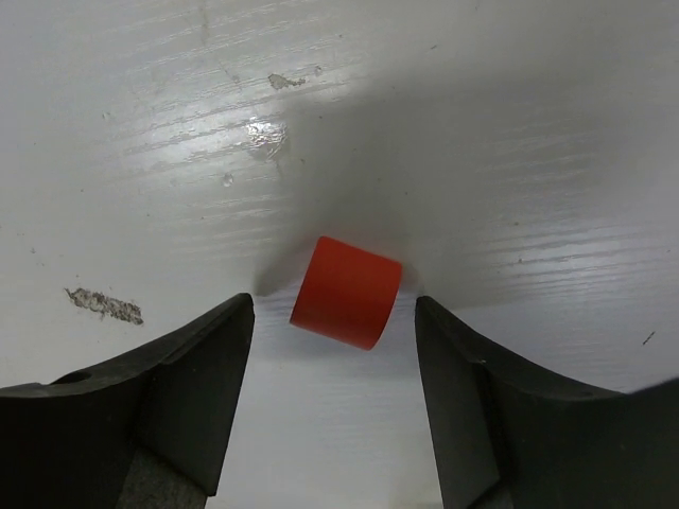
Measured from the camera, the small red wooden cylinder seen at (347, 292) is 13.4 cm away.
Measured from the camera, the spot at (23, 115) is 13.5 cm away.
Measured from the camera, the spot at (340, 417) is 17.8 cm away.
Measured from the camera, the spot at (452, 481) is 9.8 cm away.
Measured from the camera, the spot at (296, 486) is 20.0 cm away.
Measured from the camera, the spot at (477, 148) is 12.5 cm away.
